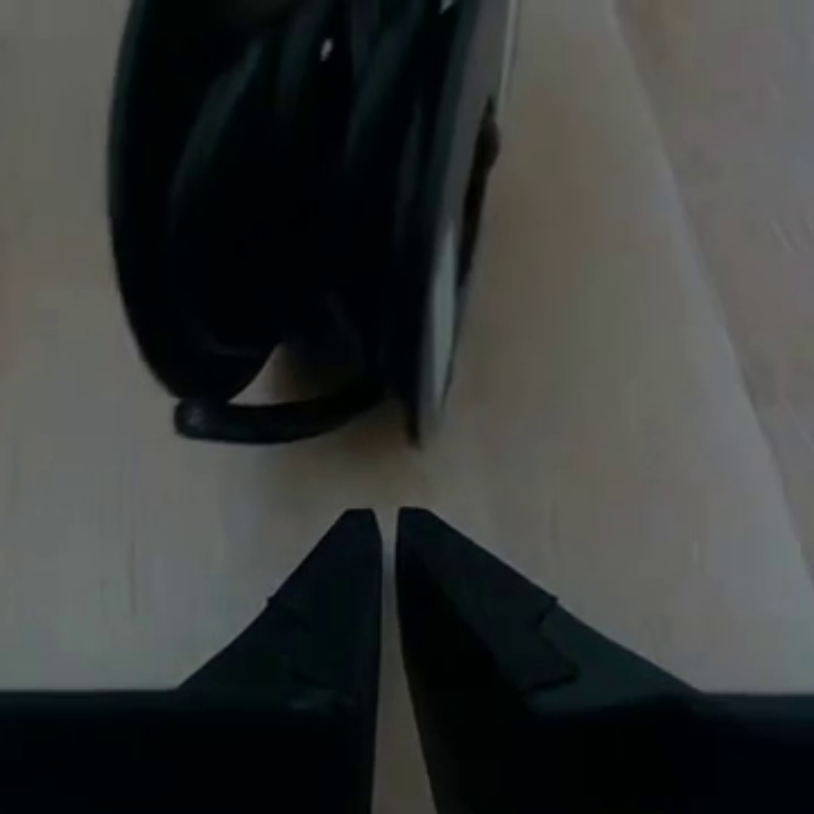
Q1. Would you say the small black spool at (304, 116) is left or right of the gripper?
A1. left

